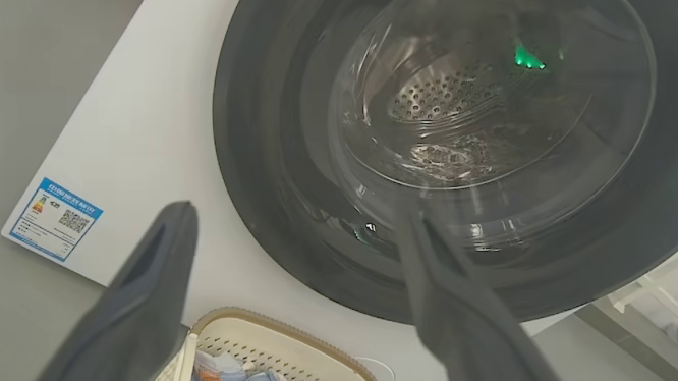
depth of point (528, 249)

around 54.8 centimeters

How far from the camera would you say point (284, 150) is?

around 44.7 centimeters

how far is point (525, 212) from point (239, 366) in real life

around 35.6 centimeters

